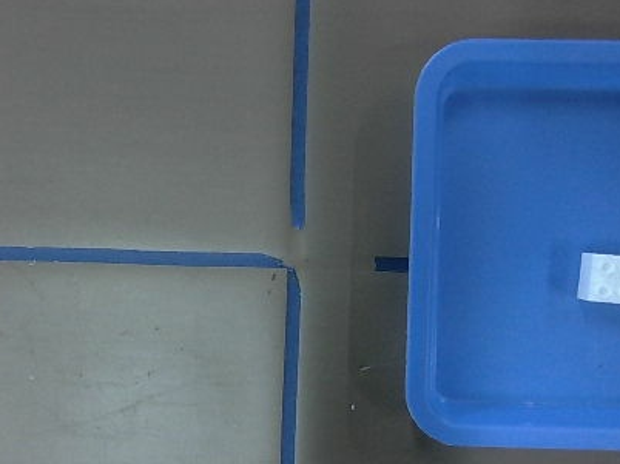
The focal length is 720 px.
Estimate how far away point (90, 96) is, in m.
0.502
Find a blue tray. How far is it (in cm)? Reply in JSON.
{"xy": [559, 148], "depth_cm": 49.1}
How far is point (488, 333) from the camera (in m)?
0.502
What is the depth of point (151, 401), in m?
0.515
